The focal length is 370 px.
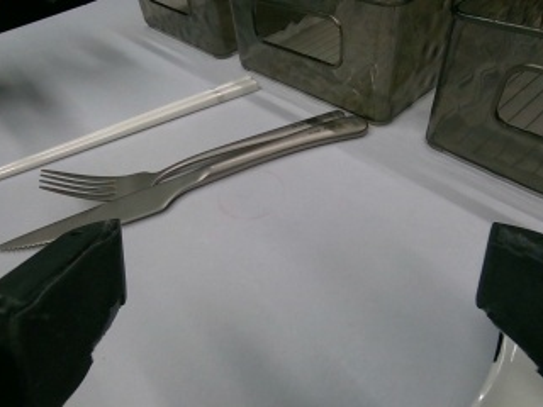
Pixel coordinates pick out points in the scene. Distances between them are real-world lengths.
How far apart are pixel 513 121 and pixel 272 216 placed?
164 millimetres

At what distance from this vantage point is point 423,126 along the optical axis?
234 mm

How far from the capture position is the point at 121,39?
40.3 centimetres

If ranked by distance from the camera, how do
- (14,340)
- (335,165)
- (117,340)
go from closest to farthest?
(14,340)
(117,340)
(335,165)

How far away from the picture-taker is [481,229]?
176 mm

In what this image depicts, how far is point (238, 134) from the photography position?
25.3cm

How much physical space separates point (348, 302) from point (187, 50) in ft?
0.988

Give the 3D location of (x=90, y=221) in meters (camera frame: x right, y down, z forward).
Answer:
(-0.104, 0.010, 0.210)

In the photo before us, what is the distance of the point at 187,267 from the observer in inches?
7.29

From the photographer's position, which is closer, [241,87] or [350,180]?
[350,180]

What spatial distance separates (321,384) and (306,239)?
6.8cm

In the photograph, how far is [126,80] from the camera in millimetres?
334

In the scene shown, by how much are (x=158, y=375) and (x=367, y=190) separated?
13.6cm

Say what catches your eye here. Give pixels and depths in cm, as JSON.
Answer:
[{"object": "knife", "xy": [138, 206], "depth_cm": 21.3}]

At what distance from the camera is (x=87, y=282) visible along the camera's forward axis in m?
0.067

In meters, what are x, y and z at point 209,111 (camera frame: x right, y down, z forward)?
(-0.047, -0.070, 0.279)

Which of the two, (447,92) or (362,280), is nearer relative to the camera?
(362,280)

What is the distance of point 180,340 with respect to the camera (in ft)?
0.524
